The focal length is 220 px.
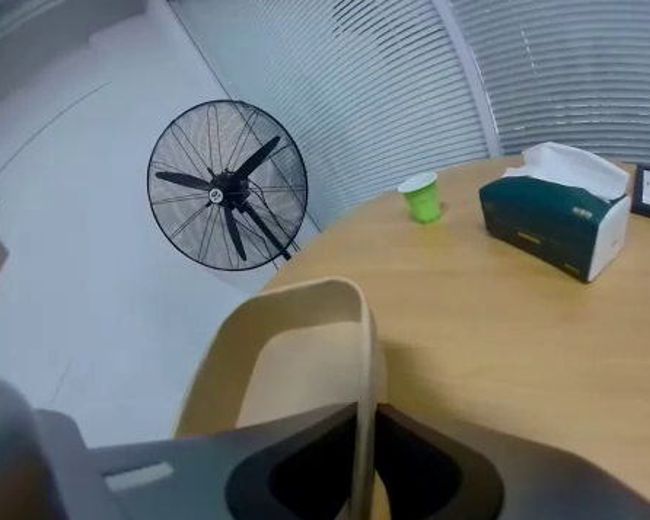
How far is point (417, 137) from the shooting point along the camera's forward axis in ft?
2.24

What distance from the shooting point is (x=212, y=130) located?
2.822 ft

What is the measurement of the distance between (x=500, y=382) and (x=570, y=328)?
3.33 inches

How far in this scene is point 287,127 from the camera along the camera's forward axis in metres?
1.05

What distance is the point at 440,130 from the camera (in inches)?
24.02

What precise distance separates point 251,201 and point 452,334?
3.604 feet

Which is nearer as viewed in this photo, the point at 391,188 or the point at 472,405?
the point at 472,405

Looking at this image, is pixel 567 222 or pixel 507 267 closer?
pixel 567 222

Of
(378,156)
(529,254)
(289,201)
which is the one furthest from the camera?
(289,201)

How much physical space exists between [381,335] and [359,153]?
846 mm

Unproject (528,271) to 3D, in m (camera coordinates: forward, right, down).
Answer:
(0.181, 0.223, 0.004)

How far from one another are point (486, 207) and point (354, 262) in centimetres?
24.4

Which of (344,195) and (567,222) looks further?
(344,195)

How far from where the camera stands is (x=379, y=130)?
762 mm

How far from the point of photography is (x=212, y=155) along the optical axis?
36.03 inches

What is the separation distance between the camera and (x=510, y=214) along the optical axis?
20.1 centimetres

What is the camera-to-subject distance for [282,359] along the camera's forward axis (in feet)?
0.53

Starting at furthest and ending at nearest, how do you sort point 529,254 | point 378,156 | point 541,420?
point 378,156
point 529,254
point 541,420

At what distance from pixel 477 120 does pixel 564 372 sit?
706 mm

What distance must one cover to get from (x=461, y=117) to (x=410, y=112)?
169 millimetres

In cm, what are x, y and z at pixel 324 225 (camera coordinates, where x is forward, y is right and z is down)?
(138.9, -0.7, -21.7)

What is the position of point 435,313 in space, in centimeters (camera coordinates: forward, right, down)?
(21.9, 12.2, 5.8)

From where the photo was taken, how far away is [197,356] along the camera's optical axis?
4.066 feet
